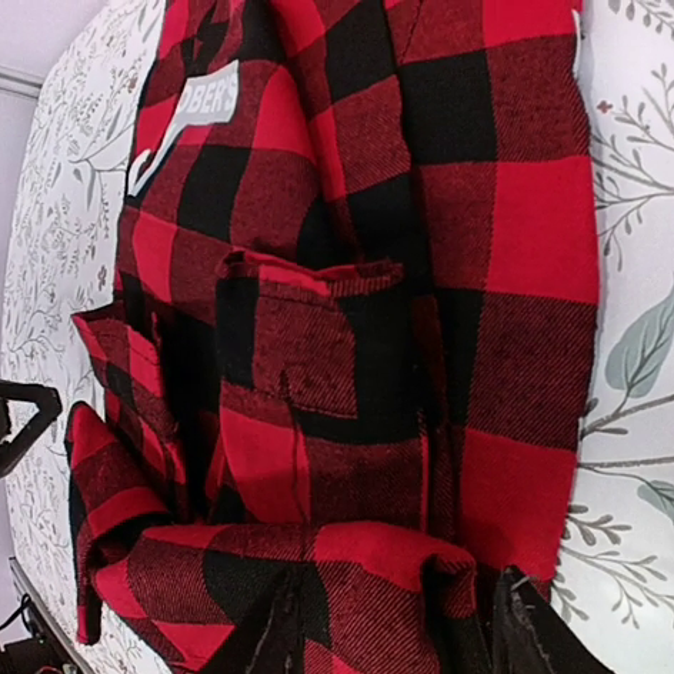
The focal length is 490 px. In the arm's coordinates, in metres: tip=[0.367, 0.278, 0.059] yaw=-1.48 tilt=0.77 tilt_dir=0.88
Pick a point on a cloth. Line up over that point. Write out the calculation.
Cloth: at (341, 346)
Going straight down, the gripper lands at: (422, 574)
Offset right in the image ≈ -0.026 m
Offset up in the image ≈ 0.054 m
Image right, in the arm's axes = (cos(yaw), sin(yaw)) = (cos(-1.48), sin(-1.48)) = (0.091, -0.996)
Image up, in the arm's axes = (-sin(yaw), cos(yaw)) = (0.996, 0.091)
Move = offset right × image right + offset up × image up = -0.026 × (0.091, -0.996) + 0.054 × (0.996, 0.091) = (0.051, 0.031) m
New position = tip + move = (0.367, 0.278) + (0.051, 0.031) = (0.418, 0.309) m
Distance to move = √(0.051² + 0.031²) = 0.060 m
Already lined up (within 0.02 m)? 0.060 ≥ 0.02, so no
